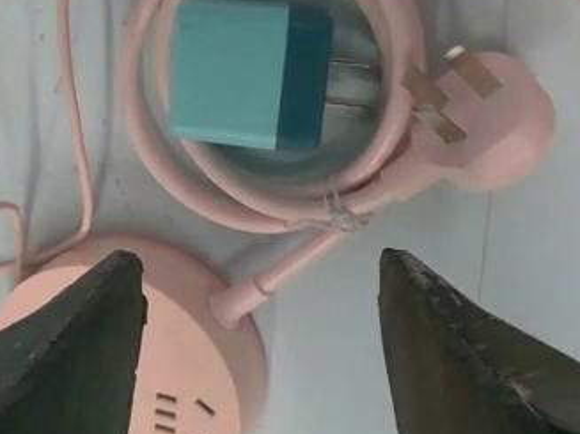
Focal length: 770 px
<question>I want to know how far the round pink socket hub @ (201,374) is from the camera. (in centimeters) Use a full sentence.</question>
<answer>From the viewpoint of this photo, the round pink socket hub @ (201,374) is 25.4 cm away.</answer>
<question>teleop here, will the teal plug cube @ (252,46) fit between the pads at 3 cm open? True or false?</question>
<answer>false</answer>
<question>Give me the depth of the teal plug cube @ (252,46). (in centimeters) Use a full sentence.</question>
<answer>The z-distance from the camera to the teal plug cube @ (252,46) is 21.5 cm.</answer>
